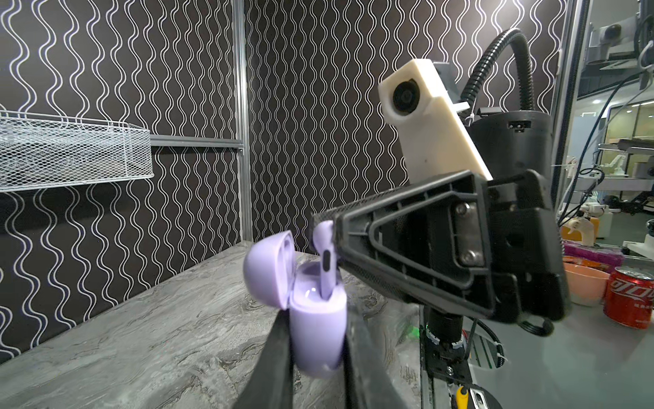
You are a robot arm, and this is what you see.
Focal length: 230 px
<question>which is nearer, the surface at 393,206 or the surface at 116,283</question>
<answer>the surface at 393,206</answer>
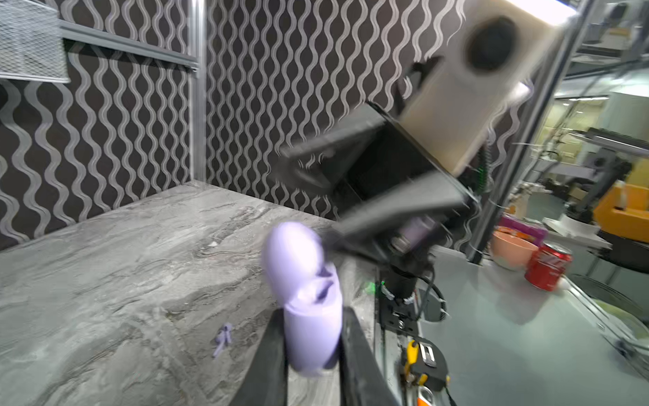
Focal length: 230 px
<question>which is nearer, the surface at 441,200 or the surface at 190,368</question>
<answer>the surface at 441,200</answer>
